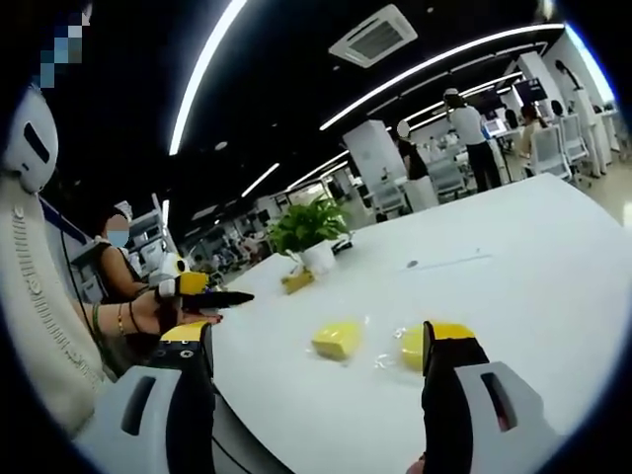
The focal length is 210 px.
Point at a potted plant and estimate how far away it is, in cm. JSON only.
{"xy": [303, 231], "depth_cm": 81.3}
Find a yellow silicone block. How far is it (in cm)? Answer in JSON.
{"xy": [337, 341], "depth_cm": 36.6}
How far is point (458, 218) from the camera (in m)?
0.704
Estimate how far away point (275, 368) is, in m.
0.406
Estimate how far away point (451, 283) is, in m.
0.398
